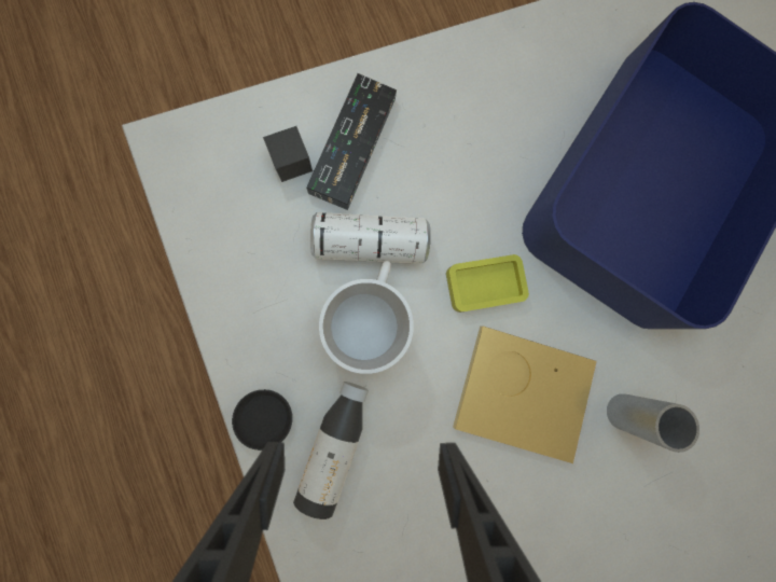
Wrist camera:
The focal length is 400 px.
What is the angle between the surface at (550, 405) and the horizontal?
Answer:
0°
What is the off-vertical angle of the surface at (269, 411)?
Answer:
90°
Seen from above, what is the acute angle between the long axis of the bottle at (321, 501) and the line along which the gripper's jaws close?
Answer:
72°
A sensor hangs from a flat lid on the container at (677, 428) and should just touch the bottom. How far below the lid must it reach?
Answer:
7.7cm
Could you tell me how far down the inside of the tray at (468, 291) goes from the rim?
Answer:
1.1cm
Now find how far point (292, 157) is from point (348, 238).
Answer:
11.5cm
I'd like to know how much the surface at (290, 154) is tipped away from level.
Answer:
0°
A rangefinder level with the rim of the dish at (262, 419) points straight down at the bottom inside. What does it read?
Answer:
1.0cm
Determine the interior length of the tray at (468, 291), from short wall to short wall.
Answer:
7.8cm
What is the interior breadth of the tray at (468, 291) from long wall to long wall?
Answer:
4.4cm
